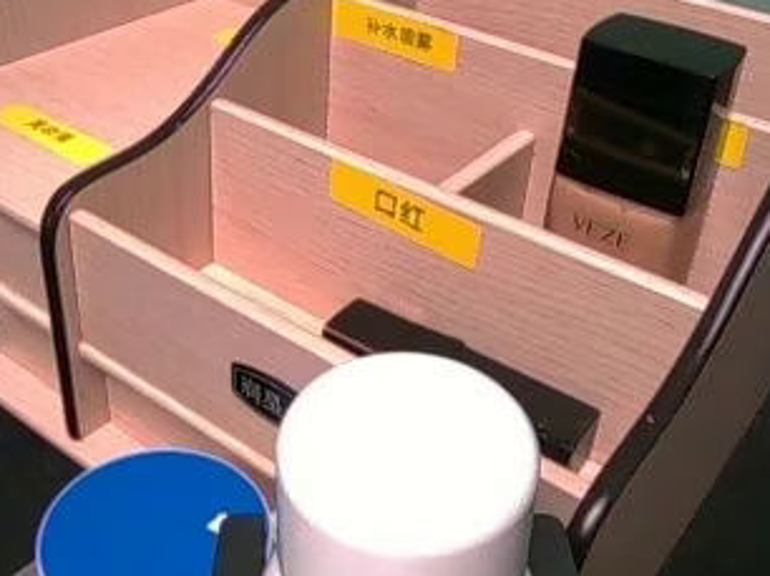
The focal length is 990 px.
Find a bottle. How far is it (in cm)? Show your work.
Position in the image: (650, 91)
Edges: (564, 126), (713, 161)
Apparent span = √((713 − 564)² + (161 − 126)²) = 153 px
Physical span ≈ 4.0 cm
Distance = focal length × physical span / apparent span = 990 × 4.0 / 153 = 25.9 cm
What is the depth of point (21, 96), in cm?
35.8
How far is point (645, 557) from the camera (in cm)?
26.0
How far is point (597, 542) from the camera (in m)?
0.19
